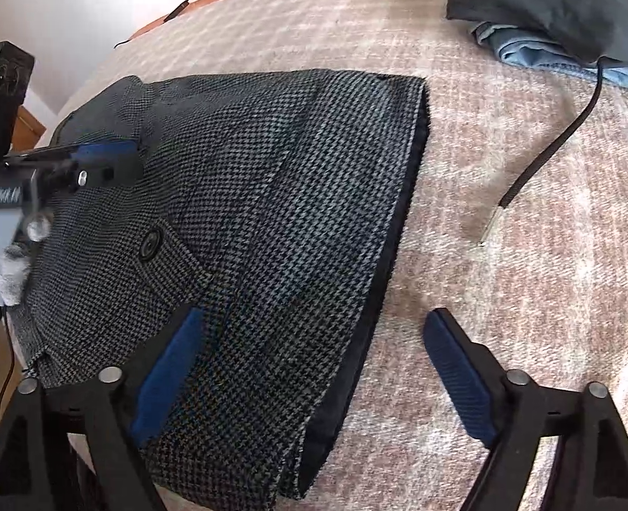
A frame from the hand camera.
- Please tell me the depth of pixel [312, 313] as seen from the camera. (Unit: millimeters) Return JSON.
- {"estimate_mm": 103}
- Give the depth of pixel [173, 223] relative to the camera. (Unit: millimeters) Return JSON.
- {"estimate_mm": 137}
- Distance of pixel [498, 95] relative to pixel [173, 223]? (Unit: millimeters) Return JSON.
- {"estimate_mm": 183}
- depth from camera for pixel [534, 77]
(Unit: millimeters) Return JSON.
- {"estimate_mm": 134}
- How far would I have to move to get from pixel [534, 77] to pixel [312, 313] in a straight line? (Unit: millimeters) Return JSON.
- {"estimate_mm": 184}
